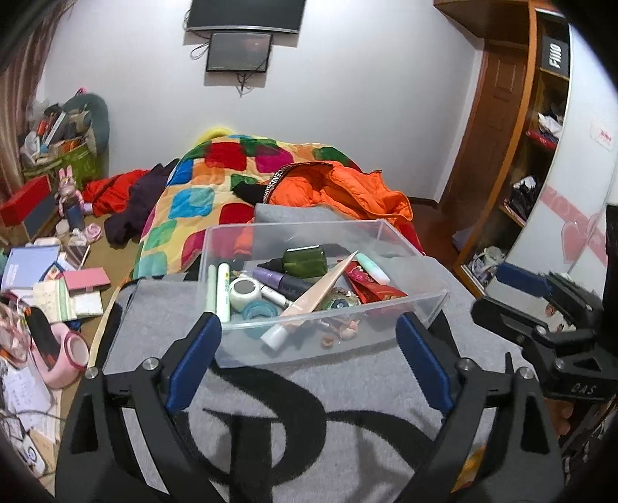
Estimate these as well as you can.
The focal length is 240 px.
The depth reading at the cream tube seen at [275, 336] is 183 millimeters.
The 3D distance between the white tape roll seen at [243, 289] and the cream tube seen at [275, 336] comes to 100 millimeters.
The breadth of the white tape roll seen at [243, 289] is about 40 millimeters.
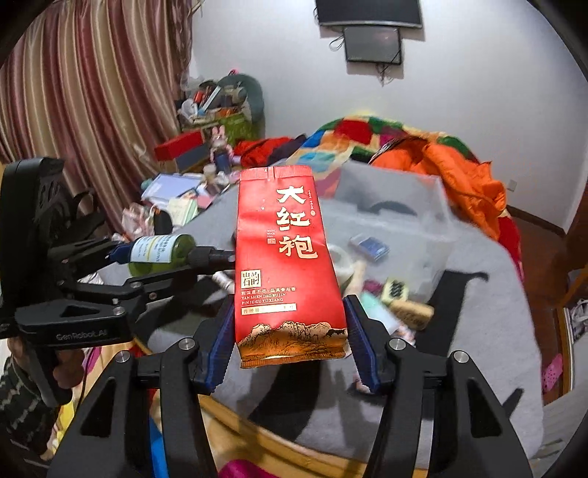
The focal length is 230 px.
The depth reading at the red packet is 107 millimeters.
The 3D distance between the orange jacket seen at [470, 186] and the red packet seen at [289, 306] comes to 529 millimeters.
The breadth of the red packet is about 52 millimeters.
